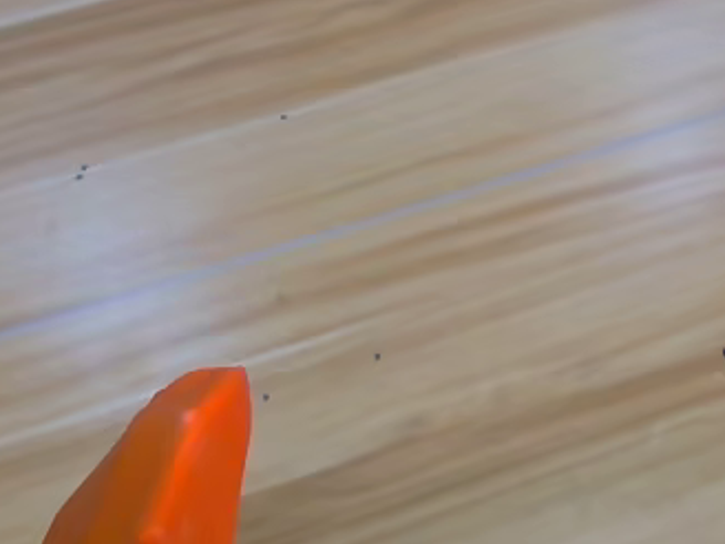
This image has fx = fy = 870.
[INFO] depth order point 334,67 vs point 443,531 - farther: Point 334,67.
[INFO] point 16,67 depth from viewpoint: 640mm.
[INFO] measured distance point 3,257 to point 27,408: 105mm.
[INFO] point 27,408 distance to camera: 511mm.
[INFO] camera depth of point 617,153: 554mm.
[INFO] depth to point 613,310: 500mm.
